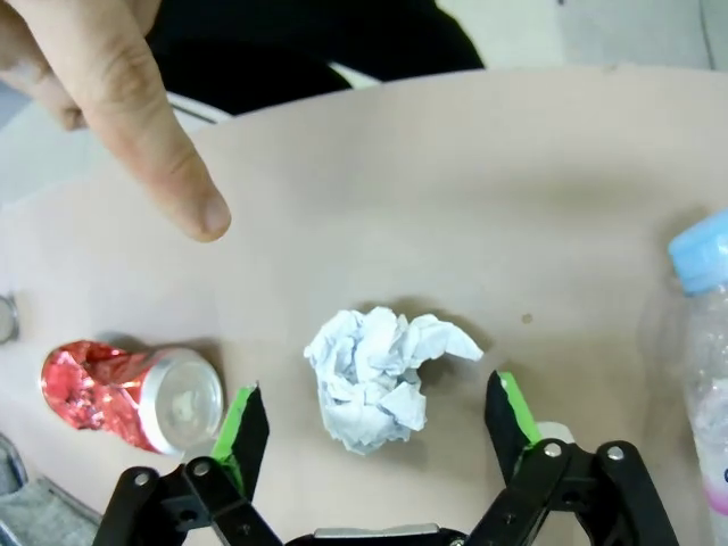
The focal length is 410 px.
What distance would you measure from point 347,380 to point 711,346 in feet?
0.41

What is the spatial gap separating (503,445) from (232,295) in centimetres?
13.8

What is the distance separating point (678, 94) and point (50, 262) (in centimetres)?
40.6

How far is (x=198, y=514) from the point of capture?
0.287 ft

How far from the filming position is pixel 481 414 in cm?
15.1

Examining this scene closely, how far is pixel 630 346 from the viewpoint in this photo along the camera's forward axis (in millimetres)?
128

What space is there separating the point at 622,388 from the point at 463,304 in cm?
7.0

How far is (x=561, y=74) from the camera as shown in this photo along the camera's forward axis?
13.2cm

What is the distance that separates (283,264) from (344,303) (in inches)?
1.31

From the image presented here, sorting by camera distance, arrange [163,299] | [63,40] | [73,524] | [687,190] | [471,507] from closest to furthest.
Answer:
[63,40]
[687,190]
[471,507]
[163,299]
[73,524]

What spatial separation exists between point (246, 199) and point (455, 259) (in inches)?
3.94

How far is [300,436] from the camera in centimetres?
18.3

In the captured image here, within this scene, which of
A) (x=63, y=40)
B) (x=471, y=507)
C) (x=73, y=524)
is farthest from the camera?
(x=73, y=524)

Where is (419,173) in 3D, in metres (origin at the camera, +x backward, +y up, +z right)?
(-0.156, 0.042, 0.022)

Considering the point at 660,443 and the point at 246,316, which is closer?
the point at 660,443

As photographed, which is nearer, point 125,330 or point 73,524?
point 125,330

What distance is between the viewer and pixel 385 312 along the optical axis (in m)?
0.14

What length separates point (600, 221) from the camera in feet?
0.43

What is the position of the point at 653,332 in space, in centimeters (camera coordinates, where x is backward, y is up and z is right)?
(-12.4, -1.8, 10.5)

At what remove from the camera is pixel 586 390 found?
13.5cm

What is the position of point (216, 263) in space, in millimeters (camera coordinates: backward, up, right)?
(-196, 10, -71)

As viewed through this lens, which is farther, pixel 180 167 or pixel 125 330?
pixel 125 330

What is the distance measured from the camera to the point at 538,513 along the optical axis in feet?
0.24
